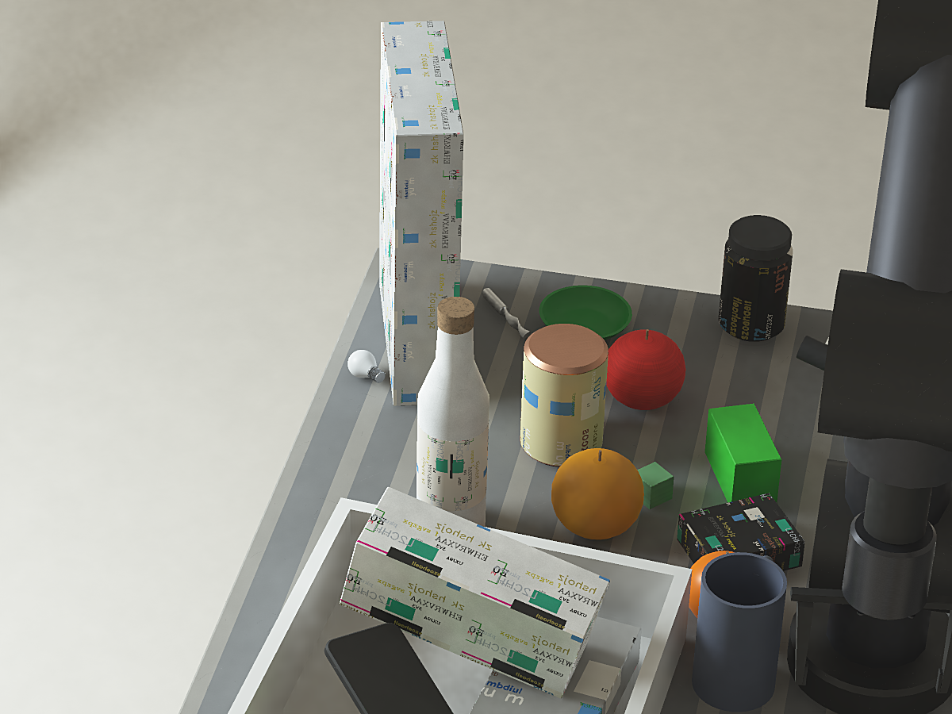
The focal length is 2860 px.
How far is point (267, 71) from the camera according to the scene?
432.2 cm

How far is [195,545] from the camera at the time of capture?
11.241 ft

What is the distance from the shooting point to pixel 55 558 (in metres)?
3.400

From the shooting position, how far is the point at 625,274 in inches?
153.87

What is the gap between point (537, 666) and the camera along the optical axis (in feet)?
7.330

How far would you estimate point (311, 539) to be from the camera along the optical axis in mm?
2459

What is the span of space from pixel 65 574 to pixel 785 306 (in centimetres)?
107.4

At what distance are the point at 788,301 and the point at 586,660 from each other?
1.649 meters

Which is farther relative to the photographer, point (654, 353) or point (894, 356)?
point (654, 353)

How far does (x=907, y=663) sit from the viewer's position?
2.298 metres

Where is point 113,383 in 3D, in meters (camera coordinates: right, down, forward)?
(-0.466, 0.034, 3.681)

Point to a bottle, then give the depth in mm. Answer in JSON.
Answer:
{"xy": [454, 420], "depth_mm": 2374}

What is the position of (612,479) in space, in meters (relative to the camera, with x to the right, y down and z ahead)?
(0.115, 0.104, 2.426)

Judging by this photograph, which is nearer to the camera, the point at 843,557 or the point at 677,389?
the point at 843,557

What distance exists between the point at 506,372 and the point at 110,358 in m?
1.178

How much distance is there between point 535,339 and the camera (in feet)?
8.254

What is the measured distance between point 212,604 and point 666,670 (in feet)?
3.774

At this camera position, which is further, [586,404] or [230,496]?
[230,496]
